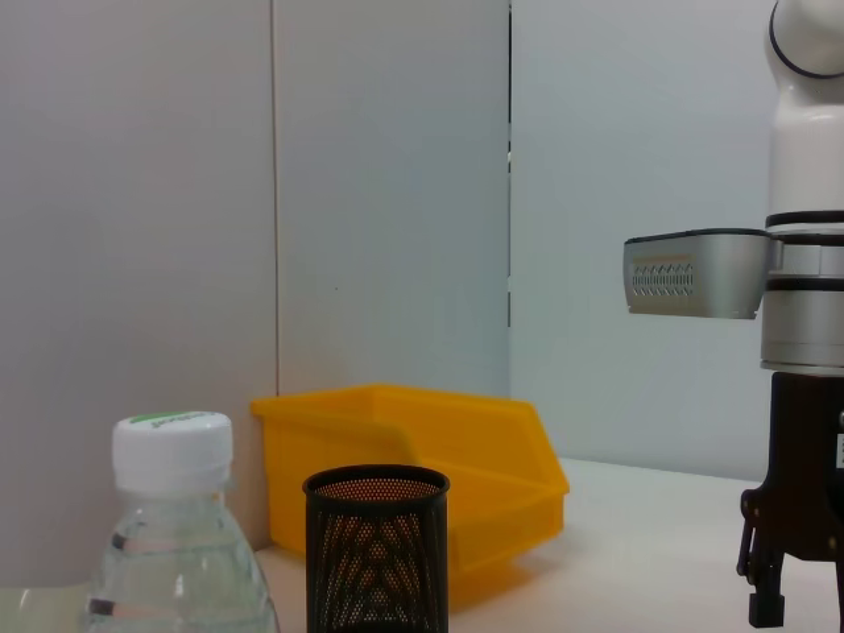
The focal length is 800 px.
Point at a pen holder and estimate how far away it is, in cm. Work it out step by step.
Pixel: (376, 546)
Edges: (306, 548), (446, 548)
Size in the image = 446 - 306 = 140 px
True size ≈ 7.6 cm
Depth = focal length * true size / size in the image = 800 * 7.6 / 140 = 43.4 cm
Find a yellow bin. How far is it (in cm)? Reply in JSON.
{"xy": [435, 449], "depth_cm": 68.3}
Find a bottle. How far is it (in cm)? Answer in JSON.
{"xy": [173, 541], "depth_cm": 21.9}
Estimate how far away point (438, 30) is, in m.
0.86
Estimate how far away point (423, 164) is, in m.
0.85
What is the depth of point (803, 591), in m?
0.56
